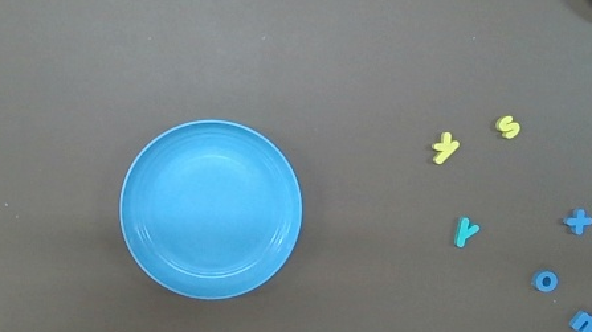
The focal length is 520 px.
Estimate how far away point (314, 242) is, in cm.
58.7
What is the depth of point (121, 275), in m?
0.585
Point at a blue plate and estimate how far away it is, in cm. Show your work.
Position in the image: (211, 192)
Endpoints: (121, 209), (301, 209)
Size in pixels = 301 − 121 = 180 px
Actual size ≈ 19.5 cm
Depth = focal length × actual size / size in pixels = 520 × 19.5 / 180 = 56.3 cm
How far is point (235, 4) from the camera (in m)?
0.561
